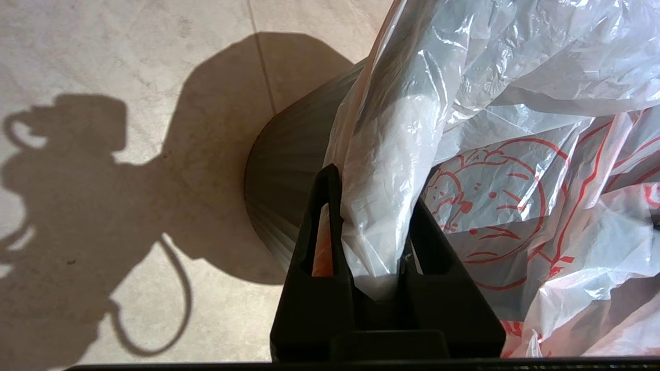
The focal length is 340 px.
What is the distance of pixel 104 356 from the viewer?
323 mm

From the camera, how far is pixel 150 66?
31.7 centimetres

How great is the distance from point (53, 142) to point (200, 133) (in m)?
0.12

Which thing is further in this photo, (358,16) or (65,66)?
(358,16)

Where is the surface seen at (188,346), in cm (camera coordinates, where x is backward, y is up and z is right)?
(-35.8, -16.6, -15.2)

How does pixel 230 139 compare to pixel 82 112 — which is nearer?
pixel 82 112

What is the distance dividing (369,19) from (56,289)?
44.5cm

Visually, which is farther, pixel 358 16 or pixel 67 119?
pixel 358 16

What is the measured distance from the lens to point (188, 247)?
1.144 feet

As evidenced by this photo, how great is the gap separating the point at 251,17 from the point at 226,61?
0.06 meters

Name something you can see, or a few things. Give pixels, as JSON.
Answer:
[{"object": "new bag", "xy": [384, 154]}]

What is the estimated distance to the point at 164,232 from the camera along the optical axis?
0.34 metres

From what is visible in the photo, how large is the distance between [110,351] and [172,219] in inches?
5.44

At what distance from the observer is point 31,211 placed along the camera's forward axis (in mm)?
285

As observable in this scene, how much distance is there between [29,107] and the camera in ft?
0.91

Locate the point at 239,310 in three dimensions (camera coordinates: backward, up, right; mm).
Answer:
(-381, -136, -103)

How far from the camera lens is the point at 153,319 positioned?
339mm

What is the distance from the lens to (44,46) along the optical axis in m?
0.28
